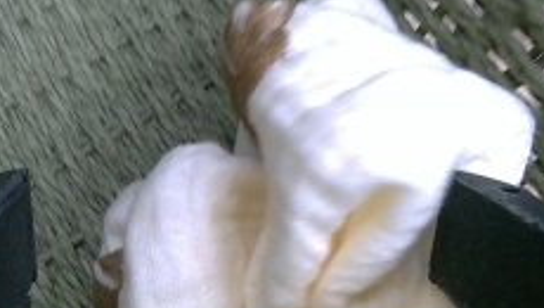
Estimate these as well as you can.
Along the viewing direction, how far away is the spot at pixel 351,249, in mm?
89 mm.
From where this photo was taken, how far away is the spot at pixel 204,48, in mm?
167 mm.
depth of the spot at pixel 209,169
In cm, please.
10.2 cm.
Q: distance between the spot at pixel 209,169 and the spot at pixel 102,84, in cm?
7.3 cm.
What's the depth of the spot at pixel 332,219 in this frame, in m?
0.088 m.
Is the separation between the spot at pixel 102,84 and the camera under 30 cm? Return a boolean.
True
